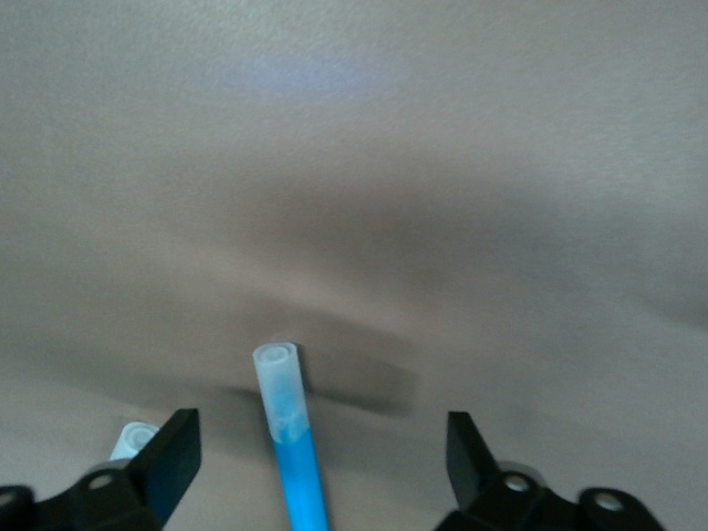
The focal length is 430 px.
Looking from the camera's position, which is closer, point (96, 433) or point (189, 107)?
point (189, 107)

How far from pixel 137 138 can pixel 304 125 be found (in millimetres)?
52

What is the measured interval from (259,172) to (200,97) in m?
0.027

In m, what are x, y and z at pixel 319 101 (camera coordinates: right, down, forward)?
(-0.011, -0.049, 0.127)

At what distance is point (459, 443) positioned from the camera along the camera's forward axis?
0.129 metres

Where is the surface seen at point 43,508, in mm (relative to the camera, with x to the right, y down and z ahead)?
(-76, 58, 103)

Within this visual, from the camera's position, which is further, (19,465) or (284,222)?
(19,465)

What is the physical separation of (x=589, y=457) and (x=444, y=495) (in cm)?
6.1

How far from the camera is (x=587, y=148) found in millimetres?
131

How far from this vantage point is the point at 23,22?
4.76 inches

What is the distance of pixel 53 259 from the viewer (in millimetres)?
145

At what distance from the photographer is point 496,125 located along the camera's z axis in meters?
0.129

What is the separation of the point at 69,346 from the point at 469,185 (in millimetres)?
154

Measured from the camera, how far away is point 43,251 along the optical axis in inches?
5.68

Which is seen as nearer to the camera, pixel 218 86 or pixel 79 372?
pixel 218 86

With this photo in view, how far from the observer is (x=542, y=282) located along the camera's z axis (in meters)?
0.146

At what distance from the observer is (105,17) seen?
0.394 feet
